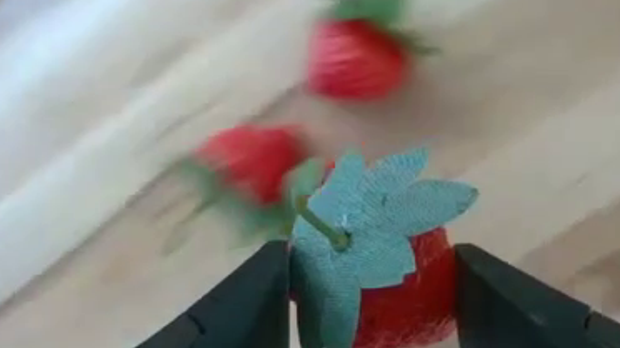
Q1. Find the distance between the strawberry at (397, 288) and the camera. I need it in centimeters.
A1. 10.1 cm

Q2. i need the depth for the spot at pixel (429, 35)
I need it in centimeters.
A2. 17.4 cm

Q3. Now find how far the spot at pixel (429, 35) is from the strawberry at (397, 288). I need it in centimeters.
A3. 10.1 cm

